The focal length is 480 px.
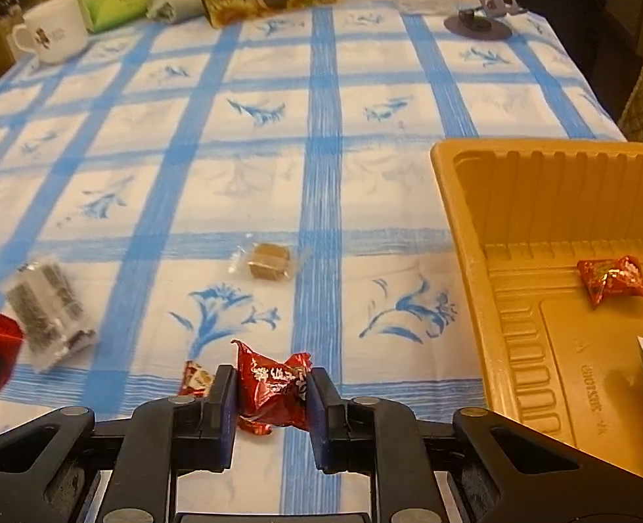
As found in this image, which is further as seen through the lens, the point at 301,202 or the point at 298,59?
the point at 298,59

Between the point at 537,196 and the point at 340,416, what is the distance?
9.52 inches

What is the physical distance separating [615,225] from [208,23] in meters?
0.567

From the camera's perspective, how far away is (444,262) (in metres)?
0.305

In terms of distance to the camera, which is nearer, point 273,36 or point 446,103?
point 446,103

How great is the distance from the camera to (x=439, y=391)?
0.810ft

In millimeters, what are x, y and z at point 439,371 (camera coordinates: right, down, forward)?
(64, 59, 255)

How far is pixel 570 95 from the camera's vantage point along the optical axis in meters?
0.436

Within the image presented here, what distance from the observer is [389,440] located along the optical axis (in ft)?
0.264

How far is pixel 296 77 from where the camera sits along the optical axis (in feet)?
1.570

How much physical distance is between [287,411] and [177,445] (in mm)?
49

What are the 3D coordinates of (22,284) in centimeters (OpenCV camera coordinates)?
(-20.1, 1.6, 28.8)

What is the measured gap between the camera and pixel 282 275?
0.302 metres

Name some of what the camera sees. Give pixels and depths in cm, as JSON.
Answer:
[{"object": "orange ribbed plastic tray", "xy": [490, 228], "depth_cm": 30.1}, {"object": "blue-checked white cloth", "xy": [326, 123], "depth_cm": 41.7}, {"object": "crumpled dark-red candy wrapper", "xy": [273, 389], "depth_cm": 13.1}, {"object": "small red wrapped candy", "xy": [613, 278], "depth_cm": 26.5}]

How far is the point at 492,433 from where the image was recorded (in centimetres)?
8.2

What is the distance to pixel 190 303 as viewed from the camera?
0.295 meters

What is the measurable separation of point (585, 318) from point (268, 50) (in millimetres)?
444

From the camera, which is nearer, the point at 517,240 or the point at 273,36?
the point at 517,240
